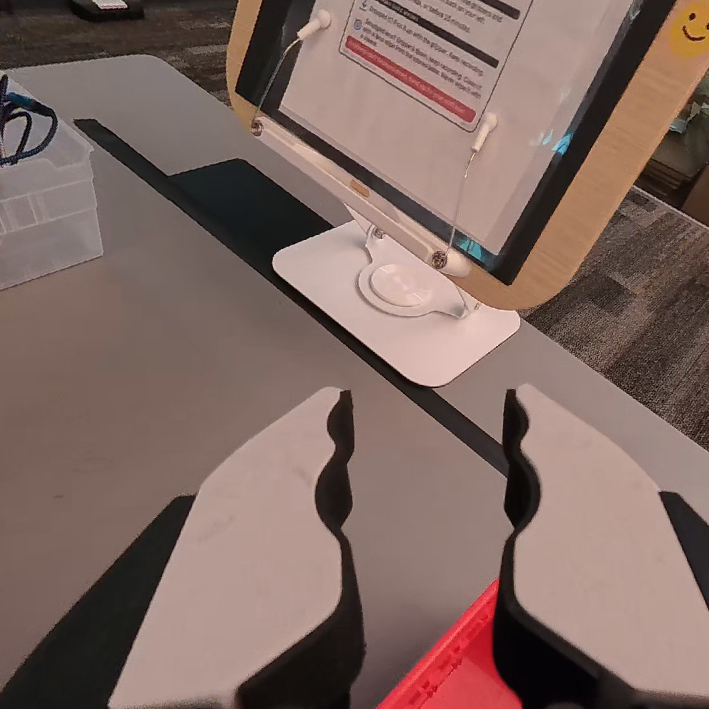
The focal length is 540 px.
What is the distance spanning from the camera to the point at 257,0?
46.9cm

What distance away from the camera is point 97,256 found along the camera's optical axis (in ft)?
1.798

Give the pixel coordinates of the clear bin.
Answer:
(1, 226)

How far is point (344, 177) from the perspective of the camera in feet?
1.411

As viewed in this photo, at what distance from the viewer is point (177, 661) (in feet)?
0.217

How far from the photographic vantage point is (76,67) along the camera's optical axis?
802 millimetres

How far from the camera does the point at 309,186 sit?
0.687 meters

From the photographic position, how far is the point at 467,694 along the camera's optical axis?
0.299m

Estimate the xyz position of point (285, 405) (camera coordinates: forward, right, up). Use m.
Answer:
(0.449, -0.050, -0.045)

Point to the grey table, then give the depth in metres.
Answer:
[35, 442], 0.403 metres

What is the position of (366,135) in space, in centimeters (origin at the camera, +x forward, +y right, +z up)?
(41.4, 1.5, 15.2)

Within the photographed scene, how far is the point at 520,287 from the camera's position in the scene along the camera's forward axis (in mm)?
358
